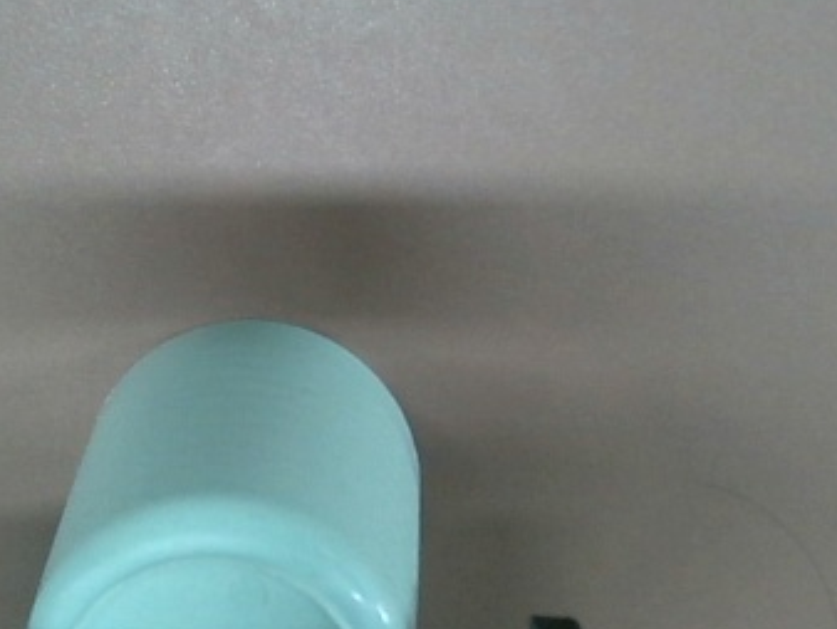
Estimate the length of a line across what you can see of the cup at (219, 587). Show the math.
Real size ≈ 5.5 cm
Opposite edges: (44, 569), (416, 608)
Apparent size = √((416 − 44)² + (608 − 569)²) = 374 px
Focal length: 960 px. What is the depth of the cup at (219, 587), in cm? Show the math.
Depth = focal length × real size / apparent size = 960 × 5.5 / 374 = 14.1 cm
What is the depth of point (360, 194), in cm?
20.2
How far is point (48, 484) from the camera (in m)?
0.21
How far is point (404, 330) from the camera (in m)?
0.21
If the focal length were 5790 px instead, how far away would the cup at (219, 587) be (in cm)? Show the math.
Depth = focal length × real size / apparent size = 5790 × 5.5 / 374 = 85.1 cm
